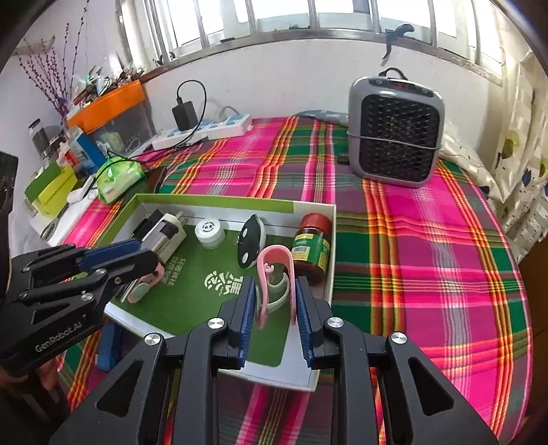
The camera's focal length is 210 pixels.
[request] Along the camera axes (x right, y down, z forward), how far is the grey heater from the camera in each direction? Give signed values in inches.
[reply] 5.2, -4.1, 7.3
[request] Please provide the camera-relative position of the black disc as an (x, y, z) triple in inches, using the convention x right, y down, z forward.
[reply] -0.7, 0.5, 6.7
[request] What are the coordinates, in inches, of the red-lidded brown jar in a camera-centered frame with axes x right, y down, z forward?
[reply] 1.2, 0.5, 6.1
